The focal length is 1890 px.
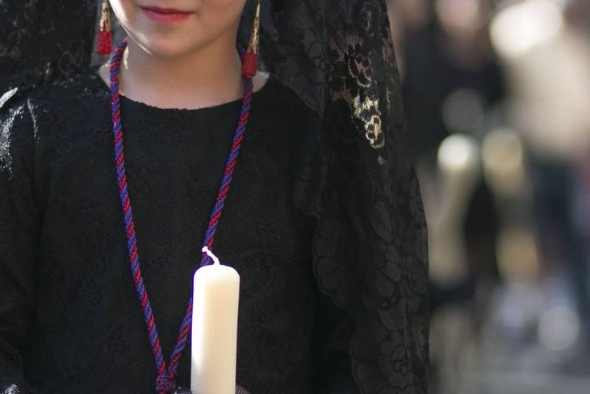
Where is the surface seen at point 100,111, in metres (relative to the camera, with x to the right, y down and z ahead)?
(-0.28, -0.13, 2.76)

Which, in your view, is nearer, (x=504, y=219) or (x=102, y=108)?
(x=102, y=108)

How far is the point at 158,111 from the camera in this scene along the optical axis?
276cm

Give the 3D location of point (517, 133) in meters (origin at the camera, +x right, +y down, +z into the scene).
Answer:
(1.28, -0.36, 10.86)

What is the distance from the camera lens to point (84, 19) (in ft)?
9.75

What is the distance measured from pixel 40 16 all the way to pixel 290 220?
516 mm

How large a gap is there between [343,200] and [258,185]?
0.47ft

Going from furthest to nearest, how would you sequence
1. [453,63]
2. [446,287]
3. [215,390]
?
[453,63], [446,287], [215,390]

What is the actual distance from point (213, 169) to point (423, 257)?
378 millimetres

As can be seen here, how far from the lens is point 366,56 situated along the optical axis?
2832 mm

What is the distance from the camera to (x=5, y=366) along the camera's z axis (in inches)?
104

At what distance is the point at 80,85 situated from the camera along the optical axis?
281cm

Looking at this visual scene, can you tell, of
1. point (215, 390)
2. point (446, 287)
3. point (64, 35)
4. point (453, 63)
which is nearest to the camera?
point (215, 390)

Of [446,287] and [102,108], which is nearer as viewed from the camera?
[102,108]

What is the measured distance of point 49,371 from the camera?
2.72 meters

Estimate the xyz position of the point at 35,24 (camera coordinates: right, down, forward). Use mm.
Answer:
(-401, -266, 2909)

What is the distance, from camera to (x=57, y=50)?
294 cm

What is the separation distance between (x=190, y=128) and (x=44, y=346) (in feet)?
1.25

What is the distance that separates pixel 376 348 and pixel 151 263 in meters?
0.36

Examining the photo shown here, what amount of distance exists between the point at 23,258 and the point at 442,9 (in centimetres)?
852

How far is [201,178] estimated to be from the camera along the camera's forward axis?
108 inches

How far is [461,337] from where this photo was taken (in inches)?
359

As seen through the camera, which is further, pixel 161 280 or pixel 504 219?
pixel 504 219
